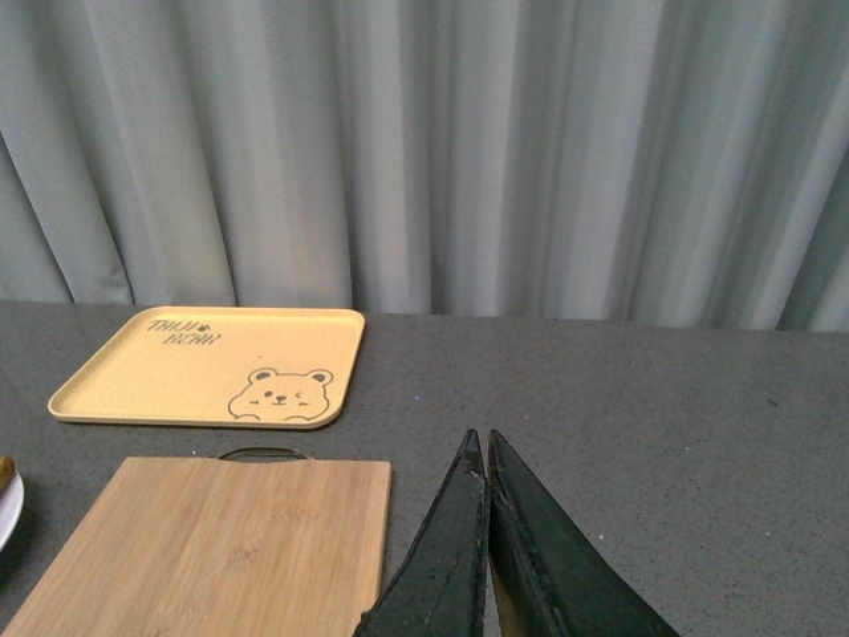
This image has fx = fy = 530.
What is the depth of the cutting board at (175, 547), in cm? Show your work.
Real size: about 23.5 cm
Endpoints: (64, 547), (382, 547)
Size in the image = 382 - 64 = 318 px
Distance from the camera = focal length * real size / size in the image = 530 * 23.5 / 318 = 39.2 cm
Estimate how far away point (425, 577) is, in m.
0.06
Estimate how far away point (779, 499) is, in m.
0.44
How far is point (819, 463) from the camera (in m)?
0.47
